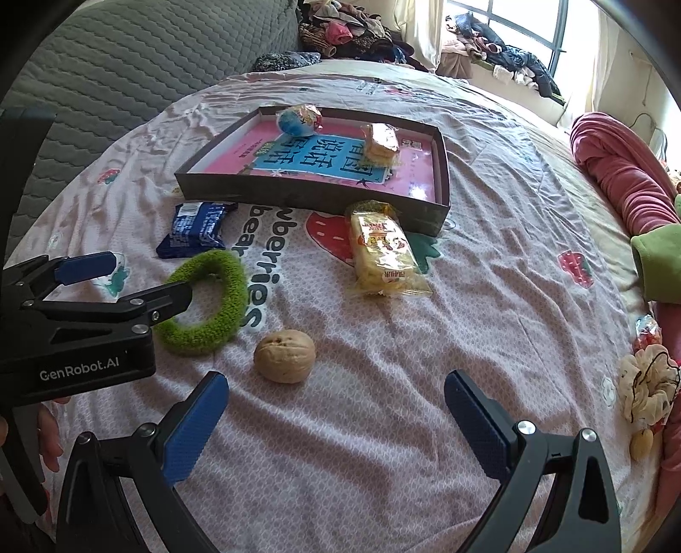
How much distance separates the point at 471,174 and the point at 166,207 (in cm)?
39.4

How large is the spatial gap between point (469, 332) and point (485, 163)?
0.315m

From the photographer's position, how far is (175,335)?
13.7 cm

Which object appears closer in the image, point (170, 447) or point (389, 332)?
point (170, 447)

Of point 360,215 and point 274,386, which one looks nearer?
point 274,386

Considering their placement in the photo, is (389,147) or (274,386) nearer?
(274,386)

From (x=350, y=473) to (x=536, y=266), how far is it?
0.253 m

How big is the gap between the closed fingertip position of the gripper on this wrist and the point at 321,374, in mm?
22

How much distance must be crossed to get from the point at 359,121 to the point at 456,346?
14.64 inches

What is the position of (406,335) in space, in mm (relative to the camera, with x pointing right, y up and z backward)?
(43, -24, -161)

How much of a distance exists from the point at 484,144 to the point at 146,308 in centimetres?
53.0

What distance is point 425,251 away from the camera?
0.217 m

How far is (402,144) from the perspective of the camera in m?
0.328

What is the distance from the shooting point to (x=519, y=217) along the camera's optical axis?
0.257 metres

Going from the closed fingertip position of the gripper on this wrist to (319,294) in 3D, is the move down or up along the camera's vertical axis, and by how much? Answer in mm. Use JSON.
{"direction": "up", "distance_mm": 39}

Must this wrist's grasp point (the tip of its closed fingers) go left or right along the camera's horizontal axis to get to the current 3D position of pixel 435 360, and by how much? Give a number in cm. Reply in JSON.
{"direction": "right", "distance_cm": 5.9}

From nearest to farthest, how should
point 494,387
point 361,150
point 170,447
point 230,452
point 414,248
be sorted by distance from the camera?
point 170,447 → point 230,452 → point 494,387 → point 414,248 → point 361,150

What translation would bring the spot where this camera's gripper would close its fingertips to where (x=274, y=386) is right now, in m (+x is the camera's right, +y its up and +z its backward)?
(-0.038, -0.014, -0.012)

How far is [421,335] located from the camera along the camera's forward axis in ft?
0.531

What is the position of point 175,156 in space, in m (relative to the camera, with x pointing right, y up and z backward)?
(-0.265, 0.229, -0.318)

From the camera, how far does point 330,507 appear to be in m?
0.104

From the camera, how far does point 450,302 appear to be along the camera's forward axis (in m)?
0.187

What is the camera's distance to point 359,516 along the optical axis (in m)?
0.103

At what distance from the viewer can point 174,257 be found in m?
0.206

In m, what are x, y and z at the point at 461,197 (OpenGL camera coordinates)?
(0.146, 0.119, -0.271)

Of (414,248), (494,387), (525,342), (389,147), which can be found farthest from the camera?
(389,147)

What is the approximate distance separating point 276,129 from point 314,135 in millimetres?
73
